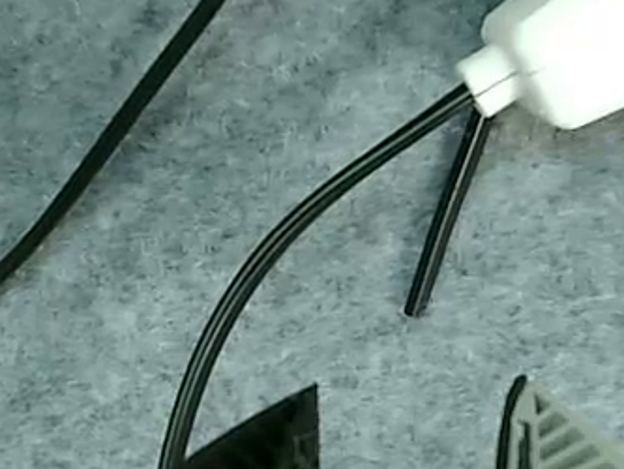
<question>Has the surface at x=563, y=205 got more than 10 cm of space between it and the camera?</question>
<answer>Yes.</answer>
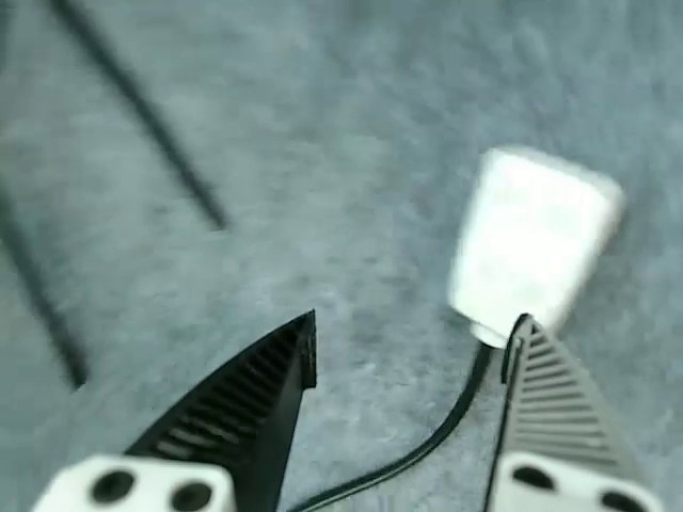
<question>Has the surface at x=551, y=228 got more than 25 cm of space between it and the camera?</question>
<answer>No.</answer>
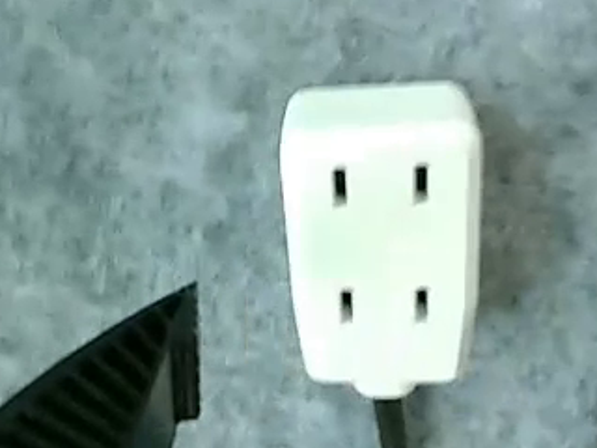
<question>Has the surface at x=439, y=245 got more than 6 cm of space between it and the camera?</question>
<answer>Yes.</answer>
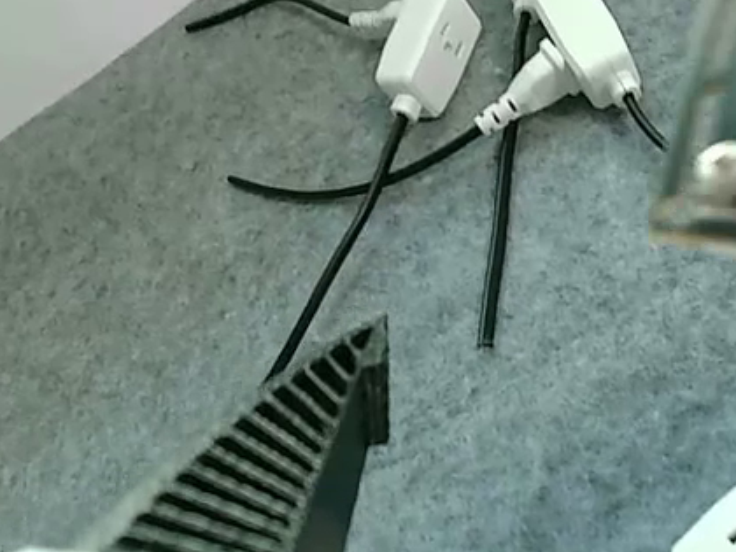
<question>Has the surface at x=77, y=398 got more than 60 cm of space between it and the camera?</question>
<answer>No.</answer>
